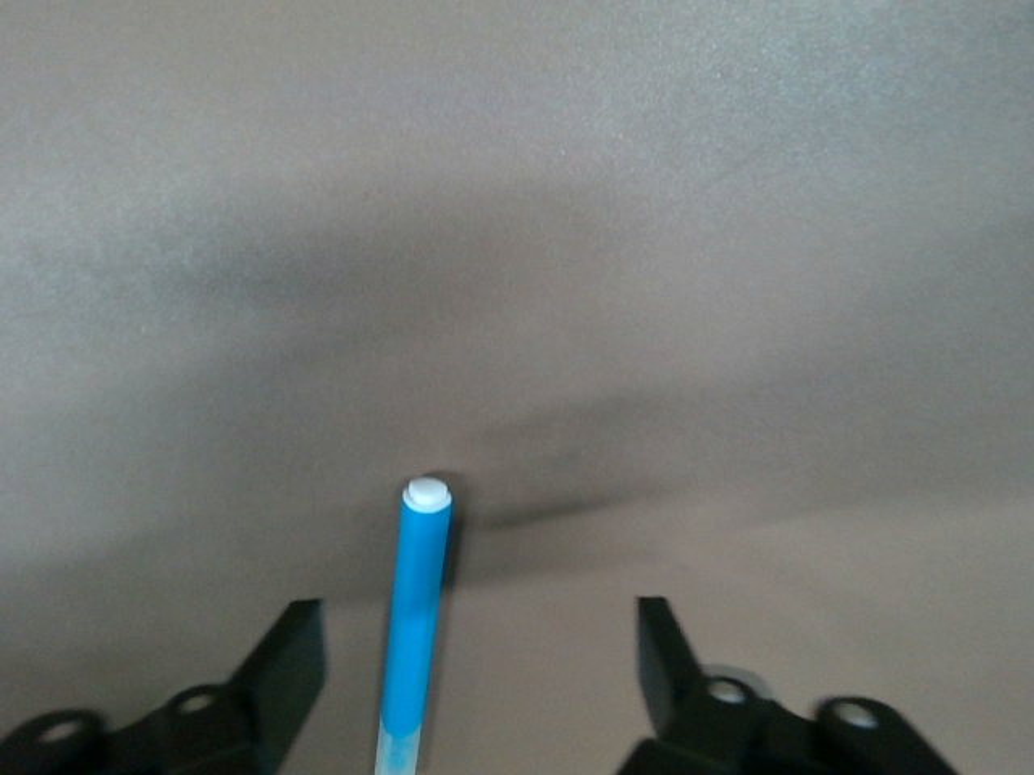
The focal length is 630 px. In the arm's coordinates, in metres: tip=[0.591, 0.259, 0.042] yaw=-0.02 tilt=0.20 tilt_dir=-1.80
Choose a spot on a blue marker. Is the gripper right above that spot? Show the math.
Blue marker: pixel (425, 515)
Spot straight below the gripper: (492, 525)
Error right in the image ≈ -0.019 m
Error up in the image ≈ 0.012 m
Image right, in the arm's axes = (cos(yaw), sin(yaw)) = (cos(-0.02), sin(-0.02)) = (1.000, -0.020)
Image up, in the arm's axes = (-sin(yaw), cos(yaw)) = (0.020, 1.000)
Move = error right × image right + error up × image up = -0.019 × (1.000, -0.020) + 0.012 × (0.020, 1.000) = (-0.019, 0.012) m
Goal = tip + move = (0.591, 0.259) + (-0.019, 0.012) = (0.572, 0.271) m
Distance to move = √((-0.019)² + 0.012²) = 0.022 m
Lined up (within 0.02 m)? 0.022 ≥ 0.02, so no
